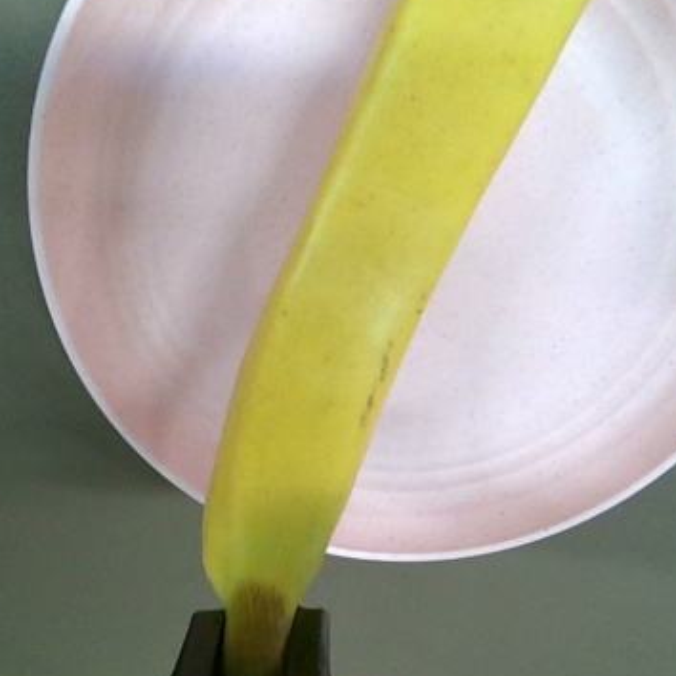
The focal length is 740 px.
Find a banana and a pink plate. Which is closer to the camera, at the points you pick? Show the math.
Banana: pixel (485, 12), depth ≈ 12.5 cm
Pink plate: pixel (621, 289), depth ≈ 20.3 cm
Comparison: 12.5 < 20.3
Closer to the camera: banana
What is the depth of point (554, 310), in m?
0.21
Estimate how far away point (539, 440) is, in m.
0.23
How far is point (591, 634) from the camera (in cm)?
26.8
